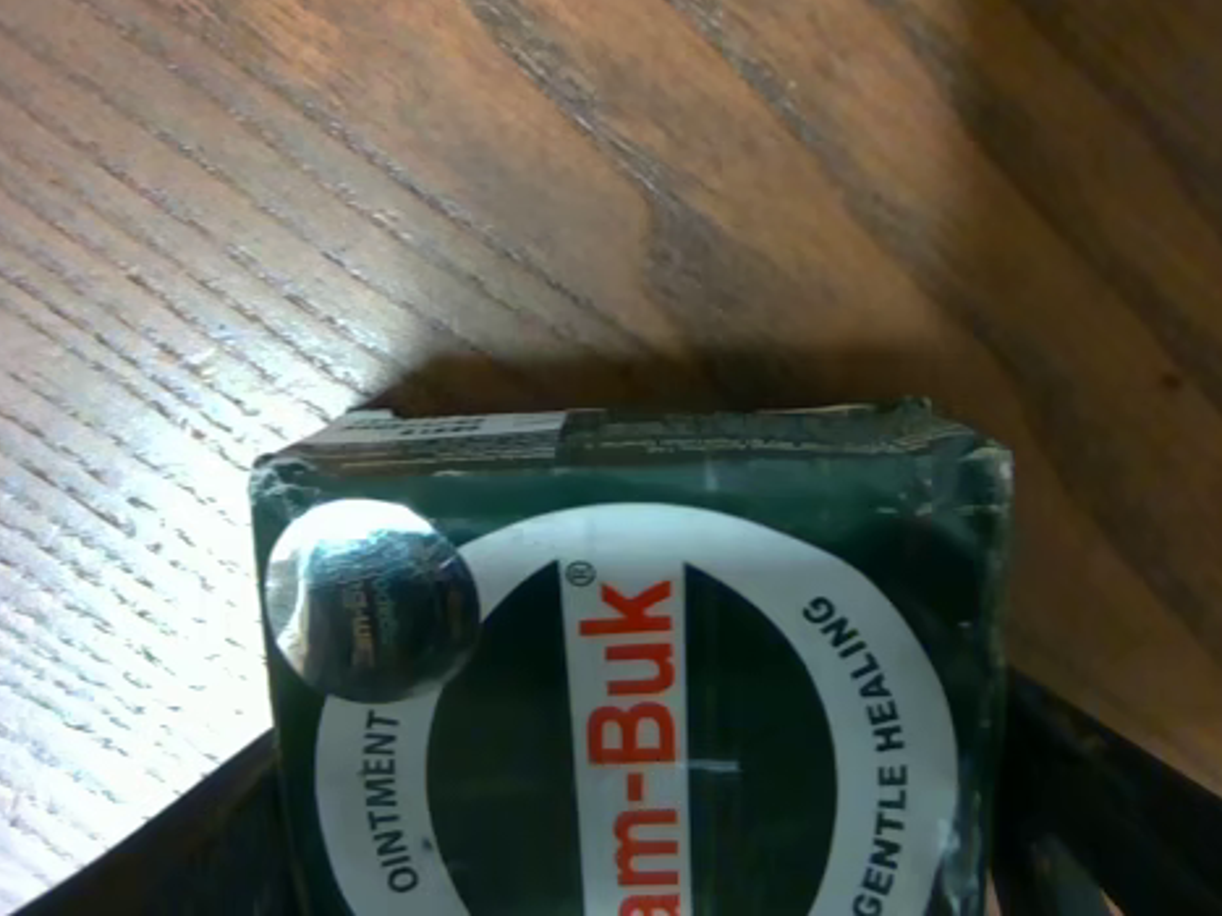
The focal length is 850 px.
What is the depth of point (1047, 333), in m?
0.089
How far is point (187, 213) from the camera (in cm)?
8.5
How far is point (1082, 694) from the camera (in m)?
0.098
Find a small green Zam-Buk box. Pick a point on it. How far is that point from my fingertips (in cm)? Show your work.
Where the fingertips would meet: pixel (628, 752), depth ≈ 9.5 cm
Small green Zam-Buk box: pixel (634, 637), depth ≈ 6.8 cm
Ahead = object depth − fingertip depth = 6.8 − 9.5 = -2.7 cm
Right of the fingertips ≈ 0.1 cm
Down from the fingertips ≈ -1.9 cm
Distance = √(ahead² + right² + down²) = √((-2.7)² + 0.1² + (-1.9)²) = 3.3 cm
